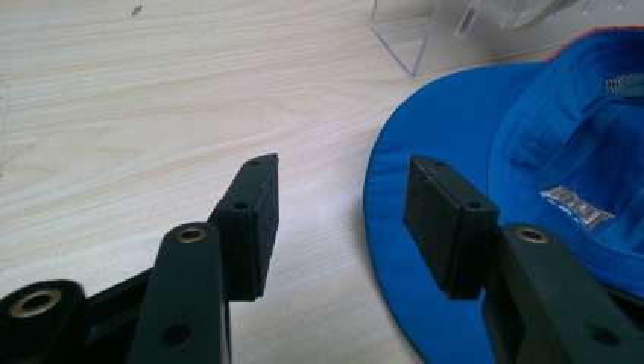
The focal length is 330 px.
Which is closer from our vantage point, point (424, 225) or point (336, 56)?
point (424, 225)

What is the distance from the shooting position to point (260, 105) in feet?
0.678

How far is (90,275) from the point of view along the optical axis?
0.461 feet

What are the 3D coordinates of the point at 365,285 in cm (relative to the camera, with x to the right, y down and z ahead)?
(1.9, 4.7, 14.9)

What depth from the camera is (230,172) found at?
0.578ft

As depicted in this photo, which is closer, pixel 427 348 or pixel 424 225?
pixel 424 225

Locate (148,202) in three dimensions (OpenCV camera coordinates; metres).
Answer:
(-0.086, 0.010, 0.163)

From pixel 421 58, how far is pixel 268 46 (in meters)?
0.110

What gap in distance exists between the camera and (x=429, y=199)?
0.094 metres

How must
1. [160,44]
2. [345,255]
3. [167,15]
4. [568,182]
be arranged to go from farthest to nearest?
1. [167,15]
2. [160,44]
3. [568,182]
4. [345,255]

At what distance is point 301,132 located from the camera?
0.644 feet

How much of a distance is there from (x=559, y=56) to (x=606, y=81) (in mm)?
39

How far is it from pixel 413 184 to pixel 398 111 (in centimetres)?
6.1

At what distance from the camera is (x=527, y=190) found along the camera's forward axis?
6.87 inches

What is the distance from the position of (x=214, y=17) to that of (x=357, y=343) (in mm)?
251

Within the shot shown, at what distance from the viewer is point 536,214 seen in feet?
0.543

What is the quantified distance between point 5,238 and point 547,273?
7.99 inches

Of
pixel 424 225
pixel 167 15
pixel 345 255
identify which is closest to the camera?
pixel 424 225

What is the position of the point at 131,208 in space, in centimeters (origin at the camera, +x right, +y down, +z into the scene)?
(-9.3, 1.3, 16.0)

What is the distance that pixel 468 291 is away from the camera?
0.084 metres

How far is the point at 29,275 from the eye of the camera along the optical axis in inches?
5.45

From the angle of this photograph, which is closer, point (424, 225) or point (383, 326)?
point (424, 225)
